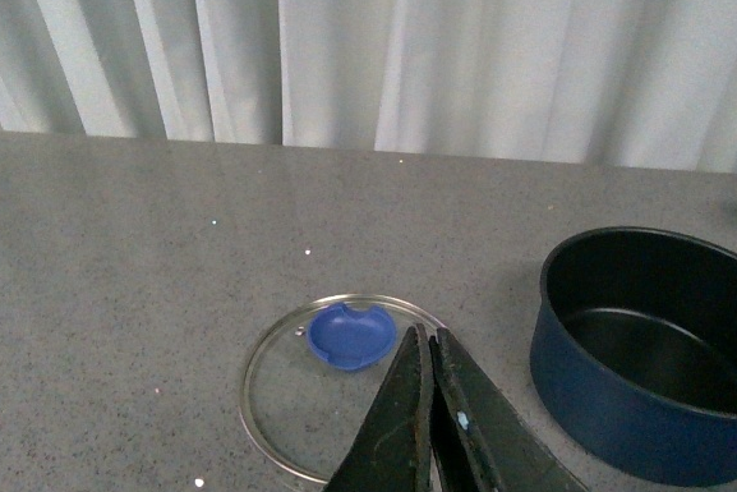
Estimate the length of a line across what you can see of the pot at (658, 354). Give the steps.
Physical span ~ 17.8 cm
Edges: (659, 230), (659, 481)
Span in pixels = 481 - 230 = 251 px
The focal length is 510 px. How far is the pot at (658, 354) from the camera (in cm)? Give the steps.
Distance from the camera = focal length * physical span / span in pixels = 510 * 17.8 / 251 = 36.2 cm
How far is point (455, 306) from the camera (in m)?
0.44
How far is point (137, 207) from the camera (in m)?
0.58
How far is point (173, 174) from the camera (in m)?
0.65
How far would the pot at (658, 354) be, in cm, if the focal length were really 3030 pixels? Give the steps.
Distance from the camera = focal length * physical span / span in pixels = 3030 * 17.8 / 251 = 214.9 cm
